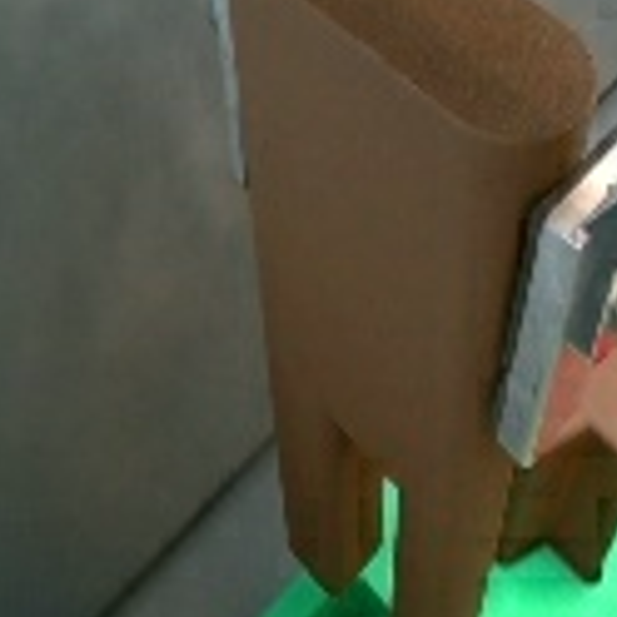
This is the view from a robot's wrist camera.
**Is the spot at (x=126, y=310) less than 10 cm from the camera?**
Nope

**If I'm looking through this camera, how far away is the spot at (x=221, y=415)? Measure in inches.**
12.7 in

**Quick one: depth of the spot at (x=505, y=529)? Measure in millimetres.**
247 mm

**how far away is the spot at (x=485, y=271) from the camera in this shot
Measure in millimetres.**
122 mm

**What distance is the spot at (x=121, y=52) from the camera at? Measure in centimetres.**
30.4 cm

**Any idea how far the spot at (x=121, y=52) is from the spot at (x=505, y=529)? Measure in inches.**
7.6 in

